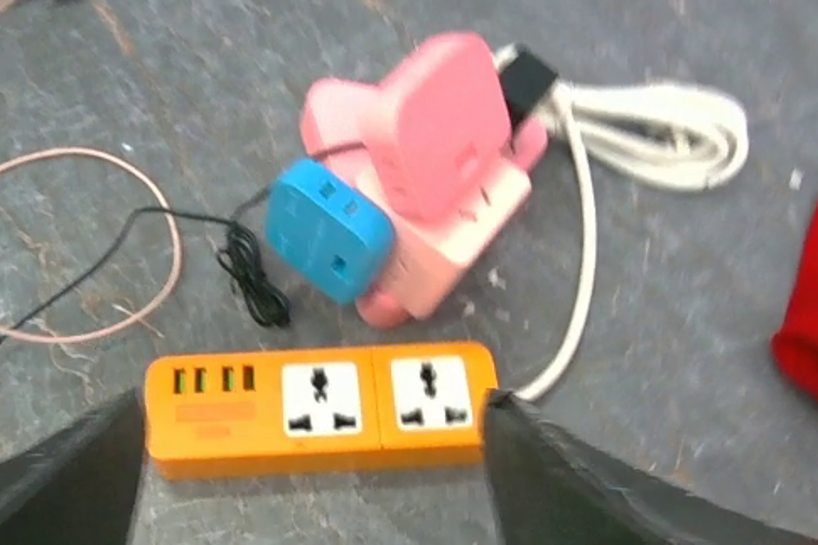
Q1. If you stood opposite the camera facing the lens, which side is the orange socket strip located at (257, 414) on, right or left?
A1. right

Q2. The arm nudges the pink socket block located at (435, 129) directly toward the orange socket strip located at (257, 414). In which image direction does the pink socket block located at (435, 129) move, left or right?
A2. left

